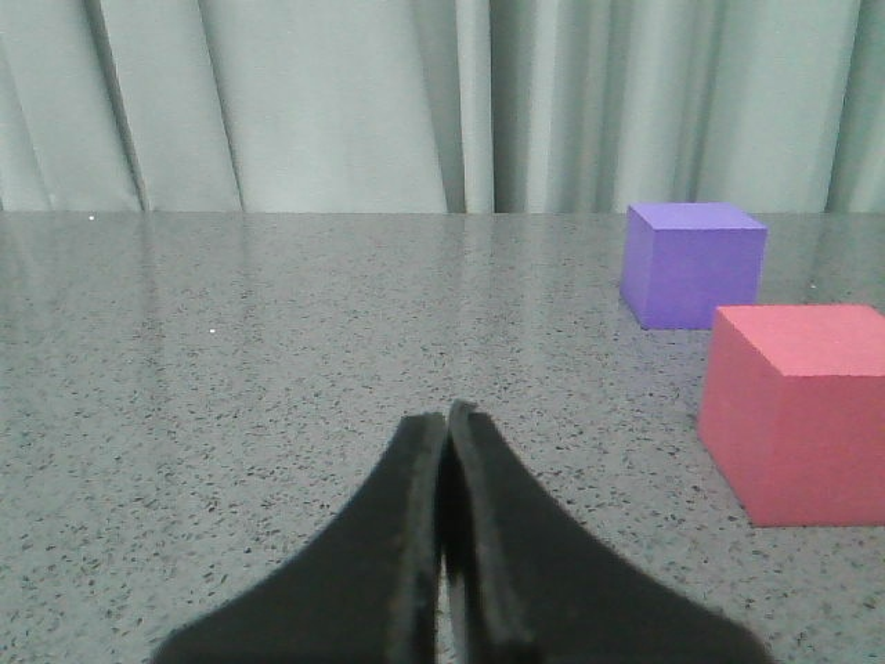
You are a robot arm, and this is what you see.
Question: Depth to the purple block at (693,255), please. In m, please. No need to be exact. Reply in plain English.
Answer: Looking through the camera, the purple block at (693,255) is about 0.38 m away.

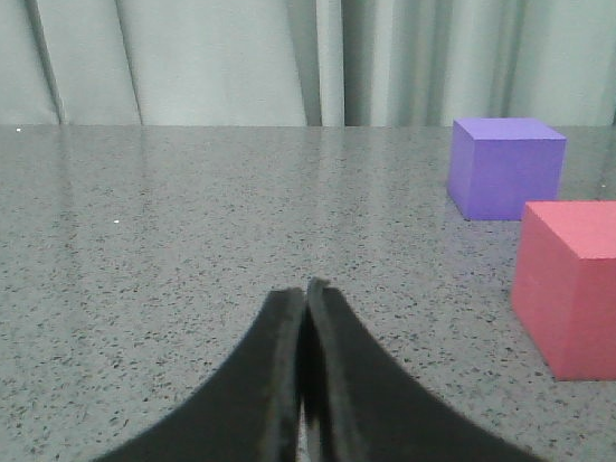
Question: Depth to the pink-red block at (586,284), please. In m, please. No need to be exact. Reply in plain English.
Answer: Looking through the camera, the pink-red block at (586,284) is about 0.22 m away.

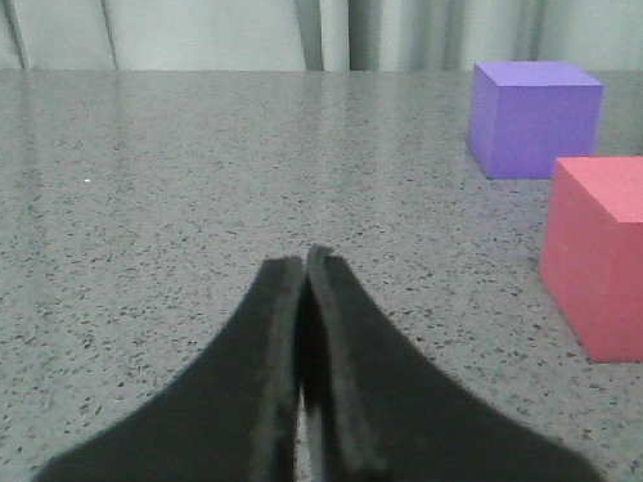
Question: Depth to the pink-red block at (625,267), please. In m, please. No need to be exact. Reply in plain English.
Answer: Looking through the camera, the pink-red block at (625,267) is about 0.22 m away.

